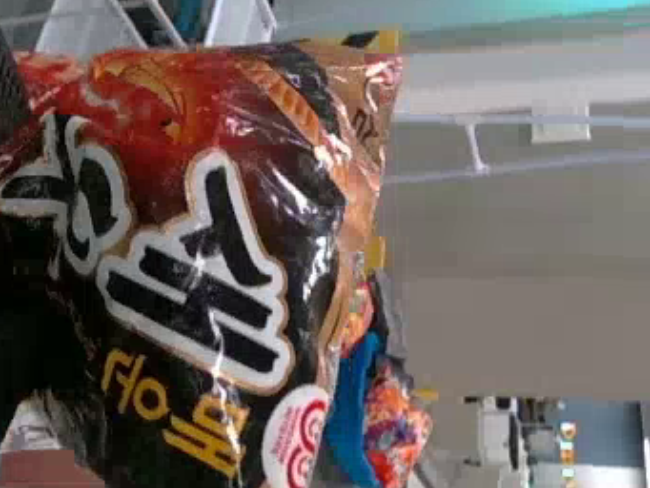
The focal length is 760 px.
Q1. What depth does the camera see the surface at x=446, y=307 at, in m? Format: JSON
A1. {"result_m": 1.70}

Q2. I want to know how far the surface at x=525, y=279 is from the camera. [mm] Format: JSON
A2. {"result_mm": 1556}

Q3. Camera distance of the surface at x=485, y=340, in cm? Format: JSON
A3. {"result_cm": 180}

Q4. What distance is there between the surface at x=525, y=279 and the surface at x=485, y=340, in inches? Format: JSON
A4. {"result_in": 11}

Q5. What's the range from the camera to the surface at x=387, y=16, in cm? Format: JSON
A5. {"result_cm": 198}

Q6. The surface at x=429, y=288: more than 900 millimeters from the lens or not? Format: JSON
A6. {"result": true}

